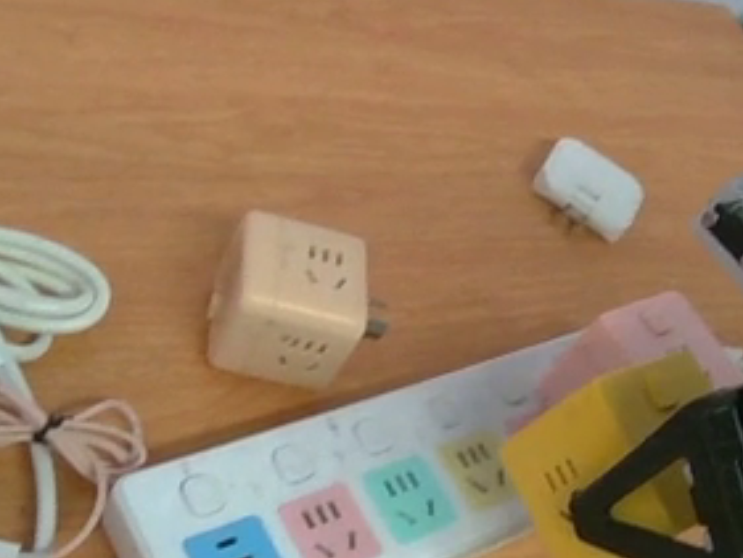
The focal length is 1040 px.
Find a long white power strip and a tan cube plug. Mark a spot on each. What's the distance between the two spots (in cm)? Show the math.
Long white power strip: at (260, 538), depth ≈ 39.3 cm
Tan cube plug: at (292, 313), depth ≈ 43.3 cm
Offset in the image plane ≈ 8.7 cm
Depth offset = 43.3 - 39.3 = 4.0 cm
Straight-line distance = √(offset in the image plane² + depth offset²) = √(8.7² + 4.0²) = 9.6 cm
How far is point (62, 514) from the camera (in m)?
0.395
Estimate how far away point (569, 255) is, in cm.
61.8
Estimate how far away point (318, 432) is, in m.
0.432
